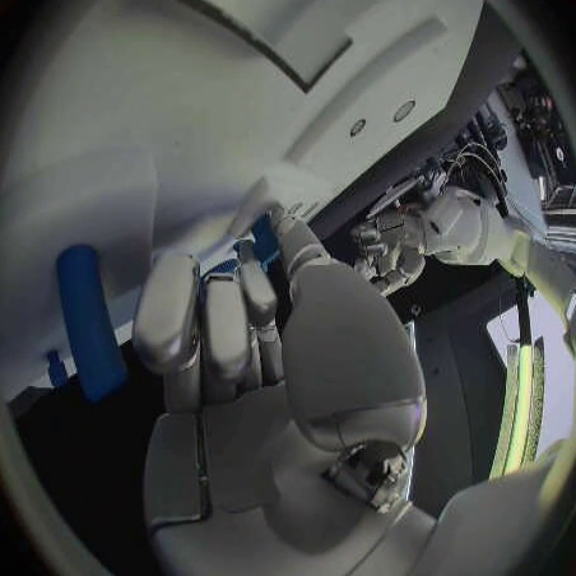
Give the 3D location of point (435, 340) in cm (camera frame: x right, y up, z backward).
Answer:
(200.6, -59.3, -178.5)

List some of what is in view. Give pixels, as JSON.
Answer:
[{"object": "blue cylinder", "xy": [88, 320]}]

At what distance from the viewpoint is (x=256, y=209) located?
11.1 cm

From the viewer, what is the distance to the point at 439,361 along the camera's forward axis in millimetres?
1531

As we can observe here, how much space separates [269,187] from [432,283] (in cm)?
309.3

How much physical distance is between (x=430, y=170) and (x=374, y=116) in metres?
1.43

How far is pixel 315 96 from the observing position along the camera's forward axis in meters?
0.06

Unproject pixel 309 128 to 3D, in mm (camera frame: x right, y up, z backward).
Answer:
(11, 69, -77)

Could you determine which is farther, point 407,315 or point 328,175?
point 407,315

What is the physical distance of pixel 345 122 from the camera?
7.7 centimetres

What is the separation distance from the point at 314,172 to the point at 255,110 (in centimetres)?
7.4

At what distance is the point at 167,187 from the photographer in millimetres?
58

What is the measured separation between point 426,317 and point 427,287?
395mm

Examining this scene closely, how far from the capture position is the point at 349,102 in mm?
65

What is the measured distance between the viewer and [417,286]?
2.30m

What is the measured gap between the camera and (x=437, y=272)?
2078 millimetres

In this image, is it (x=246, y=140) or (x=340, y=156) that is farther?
(x=340, y=156)

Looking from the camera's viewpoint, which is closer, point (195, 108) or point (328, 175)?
point (195, 108)
